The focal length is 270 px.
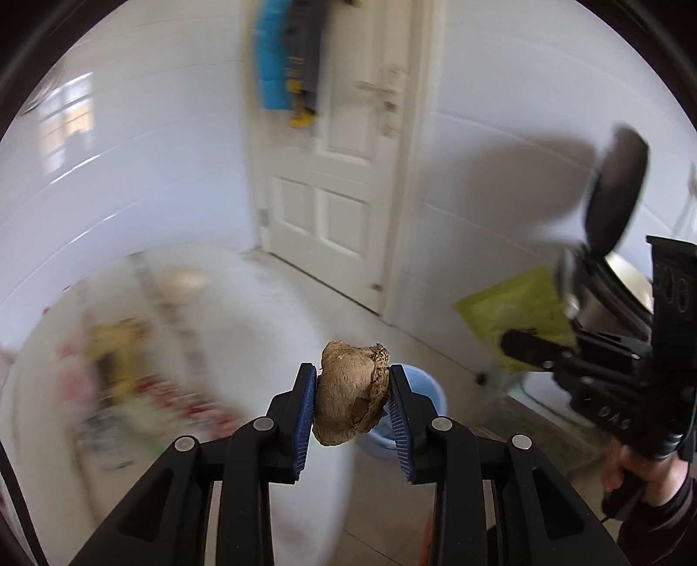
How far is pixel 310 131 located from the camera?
984 millimetres

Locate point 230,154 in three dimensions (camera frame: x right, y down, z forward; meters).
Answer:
(-0.653, -0.817, 1.249)

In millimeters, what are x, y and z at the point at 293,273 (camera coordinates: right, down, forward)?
(-335, -192, 1570)

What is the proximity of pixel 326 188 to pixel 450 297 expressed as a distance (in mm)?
676

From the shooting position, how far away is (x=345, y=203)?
1.100 meters

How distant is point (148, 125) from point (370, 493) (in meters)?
1.725

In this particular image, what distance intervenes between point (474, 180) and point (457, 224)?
16.0cm

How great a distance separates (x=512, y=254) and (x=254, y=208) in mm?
1431

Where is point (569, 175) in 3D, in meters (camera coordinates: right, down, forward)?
(0.551, -0.335, 0.498)

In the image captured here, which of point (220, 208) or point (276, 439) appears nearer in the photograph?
point (276, 439)

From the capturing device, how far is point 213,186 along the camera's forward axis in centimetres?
127.6

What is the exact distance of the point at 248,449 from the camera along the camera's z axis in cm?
6.3

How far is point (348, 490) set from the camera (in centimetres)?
79.7

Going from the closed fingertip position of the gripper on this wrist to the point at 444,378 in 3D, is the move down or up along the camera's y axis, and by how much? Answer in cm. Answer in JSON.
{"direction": "down", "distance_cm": 26.7}

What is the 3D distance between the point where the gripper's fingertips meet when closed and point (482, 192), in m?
0.779

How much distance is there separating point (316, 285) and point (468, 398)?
3.100 ft

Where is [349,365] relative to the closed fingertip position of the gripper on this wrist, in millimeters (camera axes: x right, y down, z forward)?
(-1, -13, -24)

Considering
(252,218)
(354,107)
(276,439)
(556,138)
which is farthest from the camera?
(252,218)

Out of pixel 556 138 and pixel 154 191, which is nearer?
pixel 556 138

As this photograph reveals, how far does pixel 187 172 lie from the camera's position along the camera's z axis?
1109mm

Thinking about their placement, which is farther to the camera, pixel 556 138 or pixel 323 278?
pixel 323 278

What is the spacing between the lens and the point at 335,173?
1.036 metres

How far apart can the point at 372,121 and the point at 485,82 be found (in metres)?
0.411

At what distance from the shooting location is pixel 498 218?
716 millimetres

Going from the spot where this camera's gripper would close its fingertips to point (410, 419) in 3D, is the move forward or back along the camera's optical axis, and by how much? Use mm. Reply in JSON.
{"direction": "back", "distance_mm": 52}

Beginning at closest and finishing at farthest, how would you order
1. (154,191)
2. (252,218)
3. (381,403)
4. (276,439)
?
(276,439)
(381,403)
(154,191)
(252,218)

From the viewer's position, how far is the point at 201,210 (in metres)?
1.291
